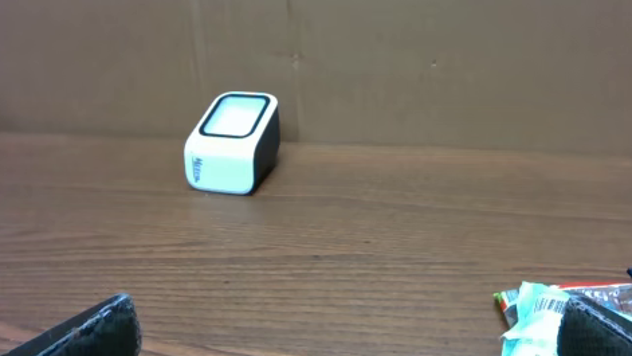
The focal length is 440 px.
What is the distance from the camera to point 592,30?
510 mm

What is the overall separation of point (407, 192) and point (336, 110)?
0.186 meters

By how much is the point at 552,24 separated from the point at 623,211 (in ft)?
0.794

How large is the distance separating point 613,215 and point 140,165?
1.943 ft

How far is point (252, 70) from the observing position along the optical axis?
0.635 m

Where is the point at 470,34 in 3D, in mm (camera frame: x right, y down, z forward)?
(201, -187, 545)

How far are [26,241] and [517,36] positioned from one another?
24.07 inches

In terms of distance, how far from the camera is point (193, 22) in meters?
0.621

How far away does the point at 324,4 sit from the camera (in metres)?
0.570

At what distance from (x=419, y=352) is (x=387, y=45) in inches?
15.88

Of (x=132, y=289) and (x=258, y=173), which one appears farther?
(x=258, y=173)

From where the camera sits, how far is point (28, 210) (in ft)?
1.728

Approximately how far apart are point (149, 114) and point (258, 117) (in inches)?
10.02

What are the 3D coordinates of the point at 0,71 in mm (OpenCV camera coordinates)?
(-512, -174, 734)

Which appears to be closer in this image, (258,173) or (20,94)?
(258,173)

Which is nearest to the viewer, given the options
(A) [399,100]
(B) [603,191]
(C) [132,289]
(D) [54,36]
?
(C) [132,289]

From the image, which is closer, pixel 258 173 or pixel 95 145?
pixel 258 173

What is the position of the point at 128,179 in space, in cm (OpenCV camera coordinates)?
(-24.5, 0.1, 58.9)

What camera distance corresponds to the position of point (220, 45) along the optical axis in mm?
628

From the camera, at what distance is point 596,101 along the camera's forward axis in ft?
1.802

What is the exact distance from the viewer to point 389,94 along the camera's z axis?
60.7 cm

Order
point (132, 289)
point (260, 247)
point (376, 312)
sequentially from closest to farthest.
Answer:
1. point (376, 312)
2. point (132, 289)
3. point (260, 247)

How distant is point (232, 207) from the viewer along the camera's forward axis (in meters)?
0.508
